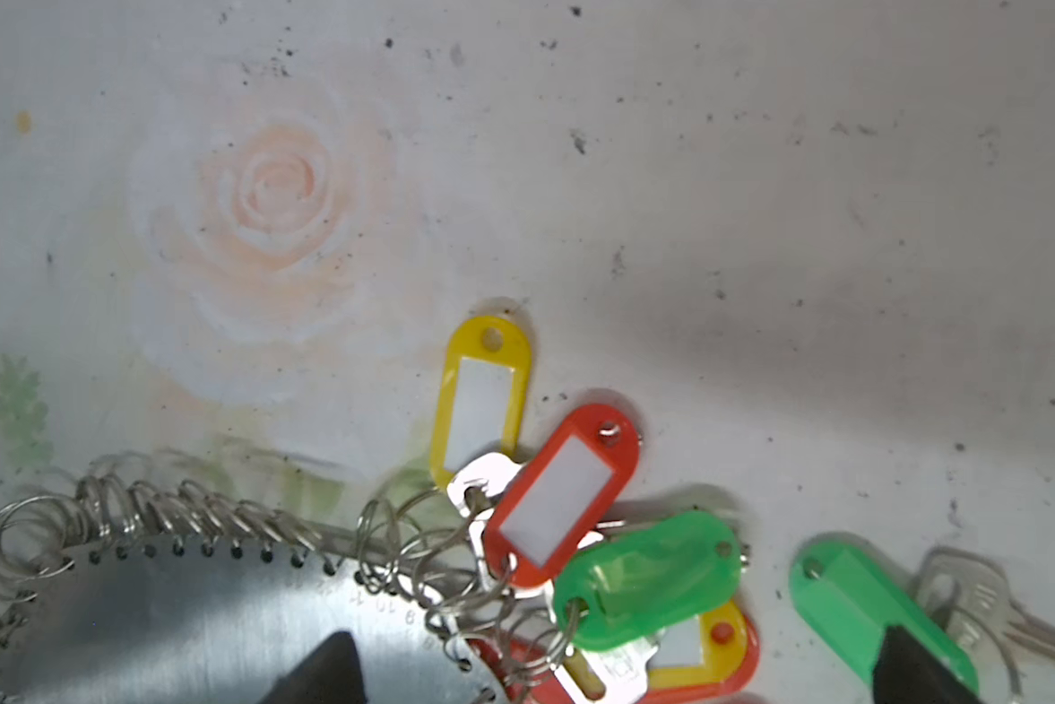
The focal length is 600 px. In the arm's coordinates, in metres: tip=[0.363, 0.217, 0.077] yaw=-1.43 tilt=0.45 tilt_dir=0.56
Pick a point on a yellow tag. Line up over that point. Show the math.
Yellow tag: at (487, 369)
Where the gripper would land: (656, 514)
Error right in the image ≈ -0.046 m
Error up in the image ≈ 0.034 m
Image right, in the arm's axes = (cos(yaw), sin(yaw)) = (cos(-1.43), sin(-1.43)) = (0.140, -0.990)
Image up, in the arm's axes = (-sin(yaw), cos(yaw)) = (0.990, 0.140)
Move = error right · image right + error up · image up = -0.046 · (0.140, -0.990) + 0.034 · (0.990, 0.140) = (0.027, 0.050) m
New position = tip + move = (0.363, 0.217) + (0.027, 0.050) = (0.390, 0.267) m
Distance to move = √(0.027² + 0.050²) = 0.057 m
Lined up to begin with (within 0.02 m)? 0.057 ≥ 0.02, so no
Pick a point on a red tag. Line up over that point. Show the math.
Red tag: at (565, 488)
Where the gripper would land: (656, 514)
Error right in the image ≈ -0.023 m
Error up in the image ≈ 0.005 m
Image right, in the arm's axes = (cos(yaw), sin(yaw)) = (cos(-1.43), sin(-1.43)) = (0.140, -0.990)
Image up, in the arm's axes = (-sin(yaw), cos(yaw)) = (0.990, 0.140)
Move = error right · image right + error up · image up = -0.023 · (0.140, -0.990) + 0.005 · (0.990, 0.140) = (0.002, 0.023) m
New position = tip + move = (0.363, 0.217) + (0.002, 0.023) = (0.365, 0.240) m
Distance to move = √(0.002² + 0.023²) = 0.023 m
Lined up to begin with (within 0.02 m)? 0.023 ≥ 0.02, so no
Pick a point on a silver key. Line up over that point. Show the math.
Silver key: at (983, 600)
Where the gripper would land: (656, 514)
Error right in the image ≈ 0.078 m
Error up in the image ≈ -0.017 m
Image right, in the arm's axes = (cos(yaw), sin(yaw)) = (cos(-1.43), sin(-1.43)) = (0.140, -0.990)
Image up, in the arm's axes = (-sin(yaw), cos(yaw)) = (0.990, 0.140)
Move = error right · image right + error up · image up = 0.078 · (0.140, -0.990) + (-0.017) · (0.990, 0.140) = (-0.006, -0.080) m
New position = tip + move = (0.363, 0.217) + (-0.006, -0.080) = (0.357, 0.137) m
Distance to move = √((-0.006)² + (-0.080)²) = 0.080 m
Lined up to begin with (within 0.02 m)? 0.080 ≥ 0.02, so no
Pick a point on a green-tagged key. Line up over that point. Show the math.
Green-tagged key: at (851, 604)
Where the gripper would land: (656, 514)
Error right in the image ≈ 0.048 m
Error up in the image ≈ -0.019 m
Image right, in the arm's axes = (cos(yaw), sin(yaw)) = (cos(-1.43), sin(-1.43)) = (0.140, -0.990)
Image up, in the arm's axes = (-sin(yaw), cos(yaw)) = (0.990, 0.140)
Move = error right · image right + error up · image up = 0.048 · (0.140, -0.990) + (-0.019) · (0.990, 0.140) = (-0.012, -0.050) m
New position = tip + move = (0.363, 0.217) + (-0.012, -0.050) = (0.351, 0.167) m
Distance to move = √((-0.012)² + (-0.050)²) = 0.051 m
Lined up to begin with (within 0.02 m)? 0.051 ≥ 0.02, so no
